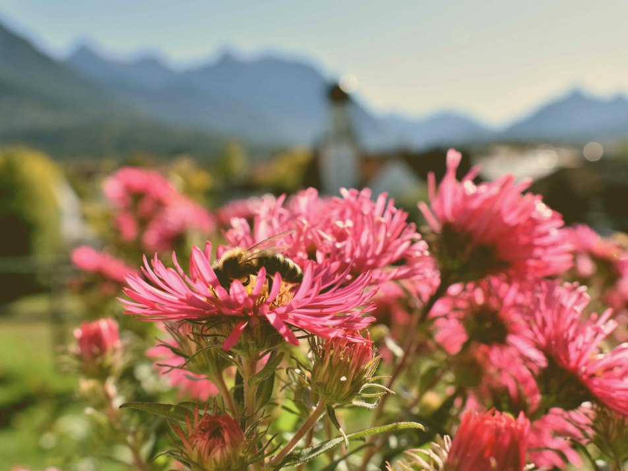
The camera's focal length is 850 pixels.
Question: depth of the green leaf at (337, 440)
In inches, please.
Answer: Approx. 5.1in.

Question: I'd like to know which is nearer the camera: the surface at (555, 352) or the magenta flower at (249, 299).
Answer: The magenta flower at (249, 299).

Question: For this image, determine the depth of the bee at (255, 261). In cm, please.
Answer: Approx. 14.2cm.

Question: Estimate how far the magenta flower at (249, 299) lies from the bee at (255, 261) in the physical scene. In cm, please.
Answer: Approx. 2.0cm.

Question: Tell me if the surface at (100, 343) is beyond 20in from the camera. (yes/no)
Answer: No.

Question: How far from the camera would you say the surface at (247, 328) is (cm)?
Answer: Approx. 12.5cm.

